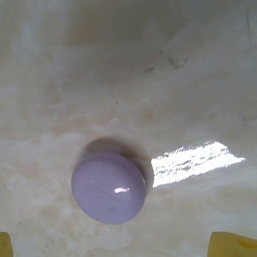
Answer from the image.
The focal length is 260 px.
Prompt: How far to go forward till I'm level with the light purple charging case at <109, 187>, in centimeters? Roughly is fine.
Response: Around 6 centimeters to go.

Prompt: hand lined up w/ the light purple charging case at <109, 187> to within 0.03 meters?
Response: yes

